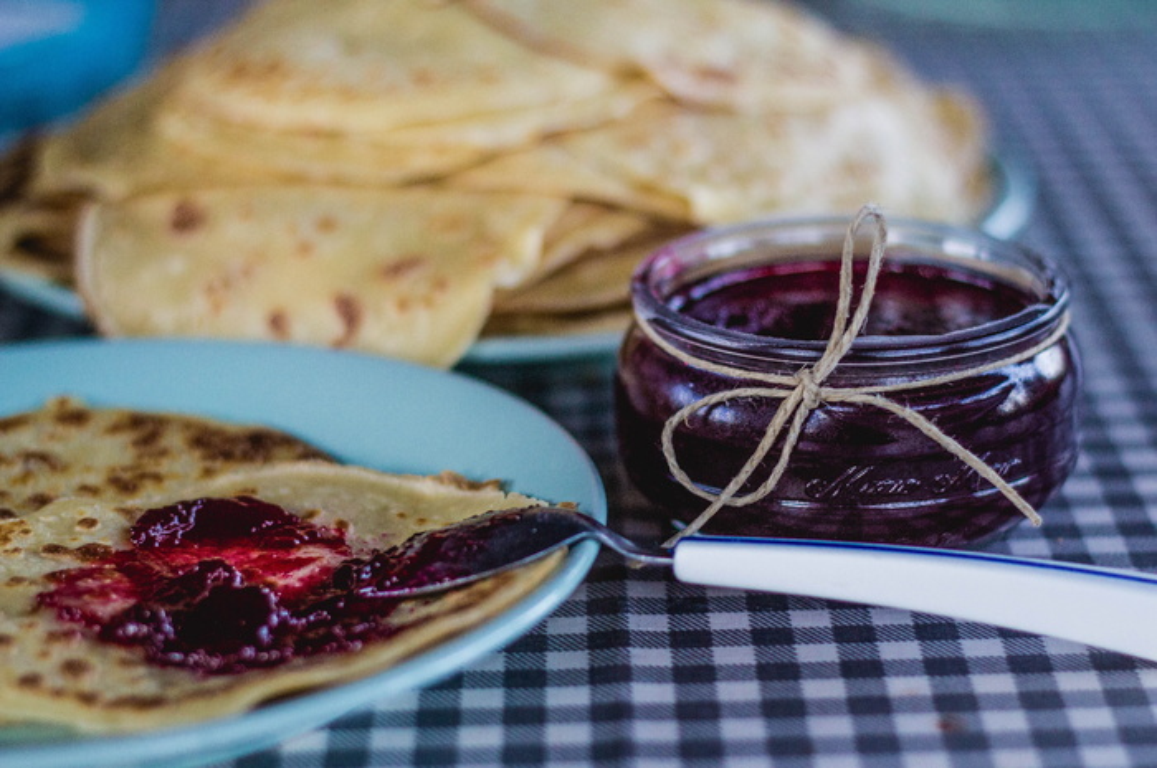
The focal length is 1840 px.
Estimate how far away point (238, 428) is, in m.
0.403
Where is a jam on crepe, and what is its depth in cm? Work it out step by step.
Location: (237, 587)
Endpoints: (38, 597), (442, 573)
Size in pixels = √((442 - 38)² + (597 - 573)²) = 405 px
Actual size ≈ 7.3 cm
Depth = focal length · actual size / size in pixels = 1840 · 7.3 / 405 = 33.2 cm
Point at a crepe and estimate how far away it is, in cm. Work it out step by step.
Location: (767, 162)
Endpoints: (455, 182), (980, 152)
Size in pixels = √((980 - 455)² + (182 - 152)²) = 526 px
Actual size ≈ 14.0 cm
Depth = focal length · actual size / size in pixels = 1840 · 14.0 / 526 = 49.0 cm
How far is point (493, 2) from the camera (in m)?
0.514
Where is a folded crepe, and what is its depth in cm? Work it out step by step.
Location: (309, 265)
Endpoints: (78, 268), (538, 261)
Size in pixels = √((538 - 78)² + (268 - 261)²) = 460 px
Actual size ≈ 11.4 cm
Depth = focal length · actual size / size in pixels = 1840 · 11.4 / 460 = 45.6 cm
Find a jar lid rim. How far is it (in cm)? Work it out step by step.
Location: (863, 342)
Endpoints: (632, 286), (1068, 299)
Size in pixels = √((1068 - 632)² + (299 - 286)²) = 436 px
Actual size ≈ 8.1 cm
Depth = focal length · actual size / size in pixels = 1840 · 8.1 / 436 = 34.2 cm
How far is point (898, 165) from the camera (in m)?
0.514
